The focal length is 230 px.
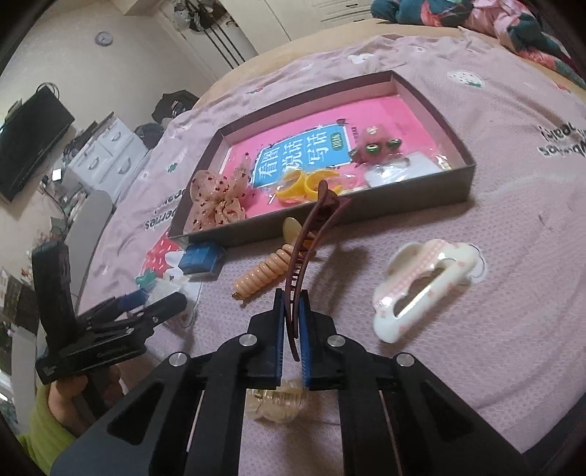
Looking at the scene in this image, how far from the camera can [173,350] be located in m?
0.18

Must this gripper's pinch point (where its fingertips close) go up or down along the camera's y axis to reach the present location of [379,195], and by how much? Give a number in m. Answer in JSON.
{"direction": "up", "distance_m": 0.069}

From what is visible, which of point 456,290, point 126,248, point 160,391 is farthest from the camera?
point 126,248

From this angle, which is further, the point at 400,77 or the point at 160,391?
the point at 400,77

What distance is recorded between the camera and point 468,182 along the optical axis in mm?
125

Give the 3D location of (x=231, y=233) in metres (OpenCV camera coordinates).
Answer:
(-0.054, -0.007, 0.198)

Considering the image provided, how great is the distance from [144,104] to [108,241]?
81.14 inches

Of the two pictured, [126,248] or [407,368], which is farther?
[126,248]

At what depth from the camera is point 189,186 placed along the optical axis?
10.88 inches

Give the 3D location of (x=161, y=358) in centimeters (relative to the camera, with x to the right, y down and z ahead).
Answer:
(-13.7, 12.4, 18.5)

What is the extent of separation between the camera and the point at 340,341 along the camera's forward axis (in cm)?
7.4

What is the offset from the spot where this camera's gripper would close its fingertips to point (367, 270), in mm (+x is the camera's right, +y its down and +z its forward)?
(53, -16, 22)

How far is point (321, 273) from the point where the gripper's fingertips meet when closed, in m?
0.04

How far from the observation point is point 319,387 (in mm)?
62

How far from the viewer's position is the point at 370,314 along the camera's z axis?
13.4 cm

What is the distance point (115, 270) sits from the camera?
33.3 centimetres

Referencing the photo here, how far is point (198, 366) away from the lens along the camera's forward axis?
65mm

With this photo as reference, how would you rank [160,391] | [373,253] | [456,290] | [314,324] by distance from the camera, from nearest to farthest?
[160,391]
[314,324]
[456,290]
[373,253]

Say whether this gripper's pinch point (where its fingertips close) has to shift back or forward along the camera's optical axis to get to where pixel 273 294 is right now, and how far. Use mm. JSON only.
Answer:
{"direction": "forward", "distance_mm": 44}

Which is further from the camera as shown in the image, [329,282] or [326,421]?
[329,282]

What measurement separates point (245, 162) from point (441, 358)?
254 millimetres

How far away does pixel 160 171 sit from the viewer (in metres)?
0.46

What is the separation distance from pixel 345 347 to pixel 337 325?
7.3 centimetres

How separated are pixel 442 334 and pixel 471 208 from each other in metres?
0.10

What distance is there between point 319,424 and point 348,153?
23.7 cm

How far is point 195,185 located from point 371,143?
20.4 cm

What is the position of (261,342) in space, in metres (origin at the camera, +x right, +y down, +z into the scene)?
(-0.011, 0.038, 0.078)
